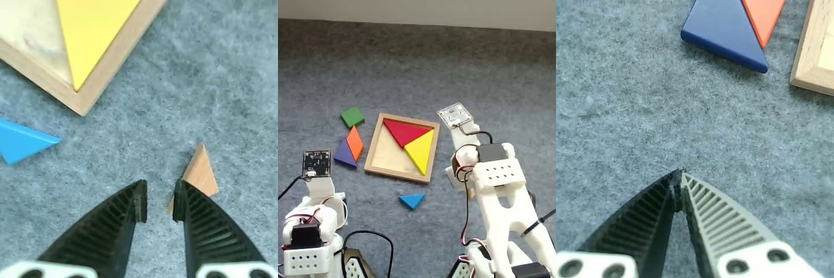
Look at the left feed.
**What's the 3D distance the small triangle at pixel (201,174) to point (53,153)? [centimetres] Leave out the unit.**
9.3

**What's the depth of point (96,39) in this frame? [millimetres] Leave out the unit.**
141

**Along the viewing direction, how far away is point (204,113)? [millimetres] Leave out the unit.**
156

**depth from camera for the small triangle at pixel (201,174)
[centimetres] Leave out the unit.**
16.0

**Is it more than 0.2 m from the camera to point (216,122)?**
no

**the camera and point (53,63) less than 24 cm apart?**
yes

